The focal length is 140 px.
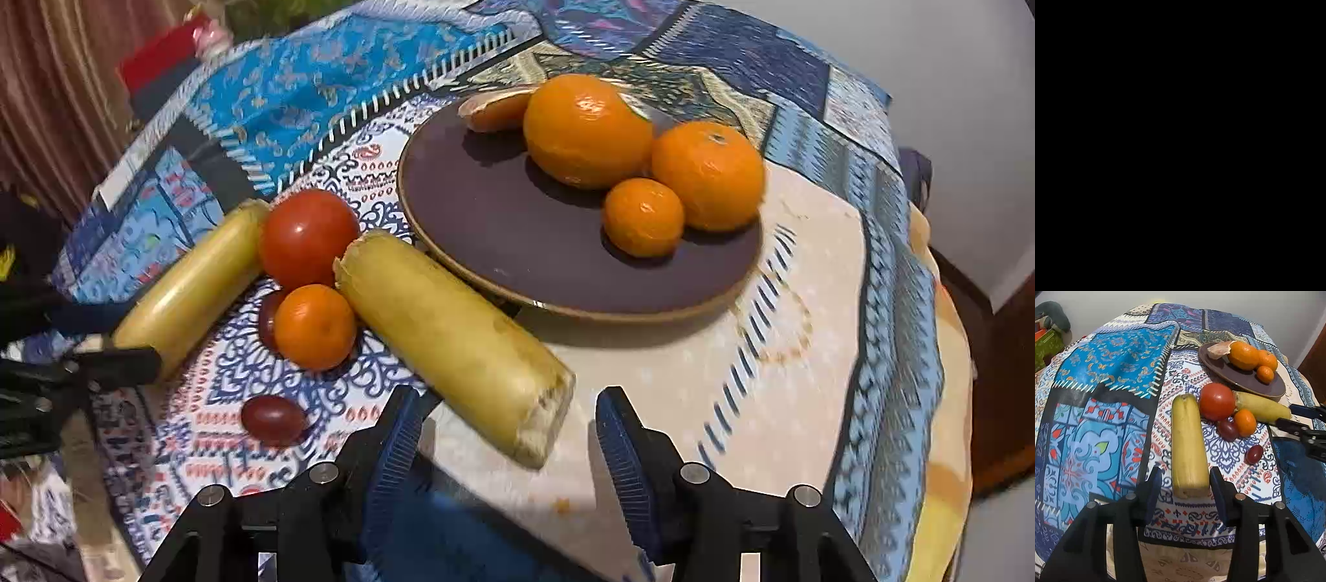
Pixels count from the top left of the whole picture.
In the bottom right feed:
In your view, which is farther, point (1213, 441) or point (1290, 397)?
point (1290, 397)

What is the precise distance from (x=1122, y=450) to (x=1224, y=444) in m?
0.117

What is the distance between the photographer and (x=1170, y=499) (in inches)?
4.65

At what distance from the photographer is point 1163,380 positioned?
201 mm

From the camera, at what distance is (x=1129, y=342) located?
0.219m

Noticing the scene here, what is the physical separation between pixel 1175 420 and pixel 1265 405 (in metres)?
0.132

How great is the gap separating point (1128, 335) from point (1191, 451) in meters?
0.296

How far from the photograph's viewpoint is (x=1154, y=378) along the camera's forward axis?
0.203m

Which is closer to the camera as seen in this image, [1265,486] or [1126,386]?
[1265,486]

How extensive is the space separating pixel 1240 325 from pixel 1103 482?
64.4 centimetres

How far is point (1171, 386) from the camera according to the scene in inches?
7.61

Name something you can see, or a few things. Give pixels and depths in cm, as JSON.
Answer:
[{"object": "red tomato", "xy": [1216, 402], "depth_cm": 15.0}, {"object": "small mandarin", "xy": [1245, 422], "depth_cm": 15.0}]

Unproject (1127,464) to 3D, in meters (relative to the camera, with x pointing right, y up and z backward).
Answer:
(-0.053, -0.028, -0.127)

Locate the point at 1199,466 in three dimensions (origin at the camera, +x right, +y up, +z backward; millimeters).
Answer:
(15, -23, -104)

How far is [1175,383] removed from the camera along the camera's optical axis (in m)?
0.195

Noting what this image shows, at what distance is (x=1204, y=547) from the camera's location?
10.0 centimetres

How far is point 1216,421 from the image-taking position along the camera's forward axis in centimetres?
16.5

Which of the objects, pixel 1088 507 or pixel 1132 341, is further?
pixel 1132 341
